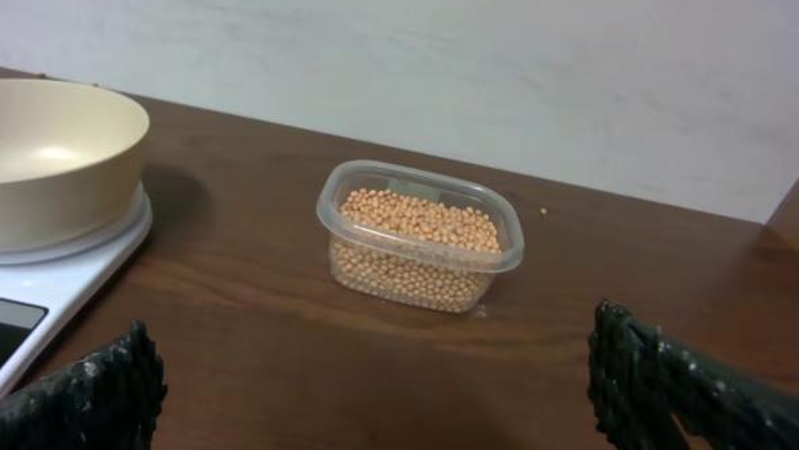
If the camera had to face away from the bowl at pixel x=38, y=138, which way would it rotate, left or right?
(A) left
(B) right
B
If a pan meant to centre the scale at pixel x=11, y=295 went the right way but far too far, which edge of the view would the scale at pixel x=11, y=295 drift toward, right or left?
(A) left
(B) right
B
